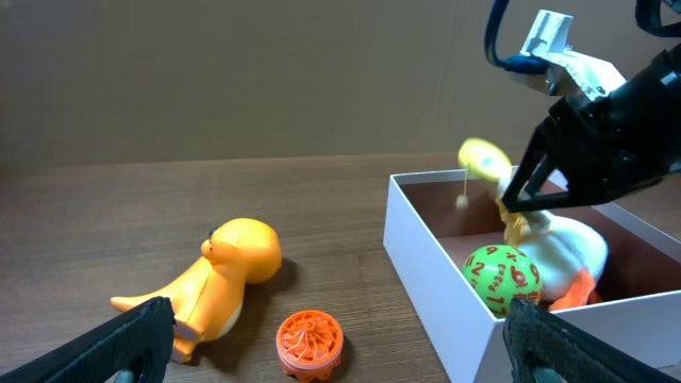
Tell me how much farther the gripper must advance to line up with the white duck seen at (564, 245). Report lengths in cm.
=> Something like 18.2 centimetres.
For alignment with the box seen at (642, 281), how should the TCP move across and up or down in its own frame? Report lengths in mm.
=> To center the box seen at (642, 281) on the tool axis, the gripper moves 260 millimetres to the right and 127 millimetres down.
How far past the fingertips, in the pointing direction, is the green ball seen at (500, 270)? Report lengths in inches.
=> Estimated 6.1 inches.
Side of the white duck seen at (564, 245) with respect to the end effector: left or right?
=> Right for the white duck seen at (564, 245).
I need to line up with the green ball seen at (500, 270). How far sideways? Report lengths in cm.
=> Best guess: 13.0 centimetres to the right.
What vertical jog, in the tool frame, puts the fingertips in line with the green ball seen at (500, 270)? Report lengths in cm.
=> You'd move 10.9 centimetres down.
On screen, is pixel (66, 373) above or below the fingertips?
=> In the image, pixel (66, 373) is below the fingertips.
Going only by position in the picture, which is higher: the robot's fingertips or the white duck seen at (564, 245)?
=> The white duck seen at (564, 245) is higher in the picture.
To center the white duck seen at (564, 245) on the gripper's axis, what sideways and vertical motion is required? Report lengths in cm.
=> It's 19.8 centimetres to the right and 10.4 centimetres down.
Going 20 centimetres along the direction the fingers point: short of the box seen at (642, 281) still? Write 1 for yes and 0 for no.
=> 0
